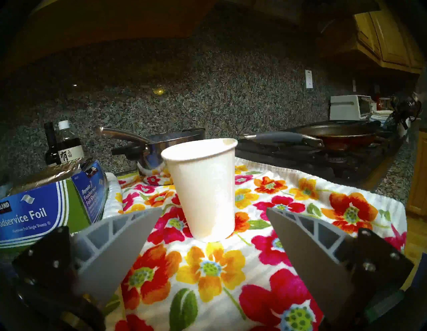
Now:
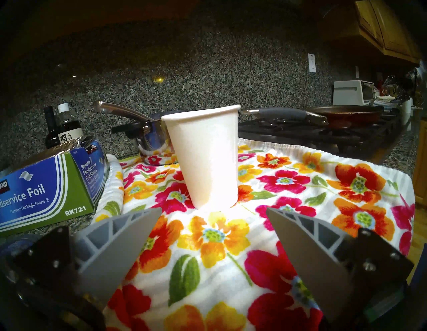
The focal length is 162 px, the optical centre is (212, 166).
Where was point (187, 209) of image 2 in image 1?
[185, 239]
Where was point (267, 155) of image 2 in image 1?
[264, 178]
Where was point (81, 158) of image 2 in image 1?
[82, 183]
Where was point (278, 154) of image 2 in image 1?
[275, 177]
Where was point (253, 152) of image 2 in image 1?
[250, 173]
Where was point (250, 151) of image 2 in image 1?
[248, 172]
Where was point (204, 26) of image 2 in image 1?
[203, 45]
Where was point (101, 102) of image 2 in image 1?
[102, 127]
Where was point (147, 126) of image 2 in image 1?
[146, 148]
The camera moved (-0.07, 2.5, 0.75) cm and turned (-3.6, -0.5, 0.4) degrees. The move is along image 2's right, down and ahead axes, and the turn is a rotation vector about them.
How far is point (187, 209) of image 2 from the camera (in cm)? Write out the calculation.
In image 1: (185, 239)
Lens distortion: small
With the camera's turn undone = (185, 239) rotated by (3.6, 0.5, -0.4) degrees = (188, 227)
Parallax in y = 227 - 209 = 18 px
Pixels from centre = 227 - 166 = 61 px
Depth = (focal length * move down - pixels from centre * move ahead) / parallax = (162 * 2.5 - 61 * 0.75) / 18 = (405 - 45.75) / 18 = 359.25 / 18 = 20.0 cm
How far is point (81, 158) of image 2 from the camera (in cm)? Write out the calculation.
In image 1: (82, 183)
Lens distortion: too large to triangulate
Estimated depth ≈ 21.7 cm
